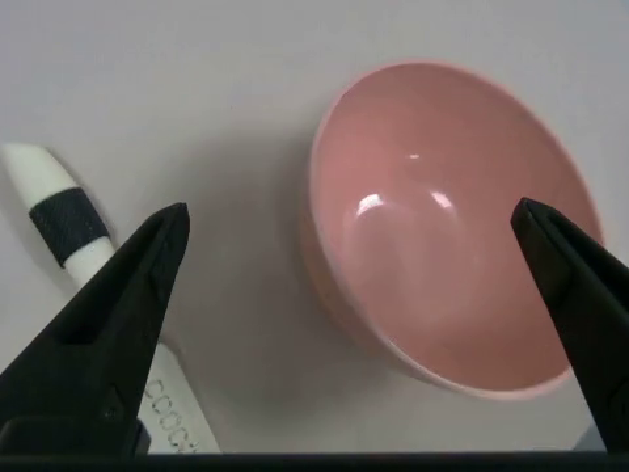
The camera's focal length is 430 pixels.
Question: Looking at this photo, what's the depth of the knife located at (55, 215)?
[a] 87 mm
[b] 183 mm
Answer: b

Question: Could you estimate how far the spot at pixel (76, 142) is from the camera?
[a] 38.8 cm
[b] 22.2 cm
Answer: b

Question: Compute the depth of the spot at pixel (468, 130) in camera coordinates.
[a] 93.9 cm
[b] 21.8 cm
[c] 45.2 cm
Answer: b

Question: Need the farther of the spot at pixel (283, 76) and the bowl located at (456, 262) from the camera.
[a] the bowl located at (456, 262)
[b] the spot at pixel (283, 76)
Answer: b

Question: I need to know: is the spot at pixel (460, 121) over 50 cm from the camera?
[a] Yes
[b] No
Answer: b

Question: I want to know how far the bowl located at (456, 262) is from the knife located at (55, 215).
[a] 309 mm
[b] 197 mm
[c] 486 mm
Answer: b

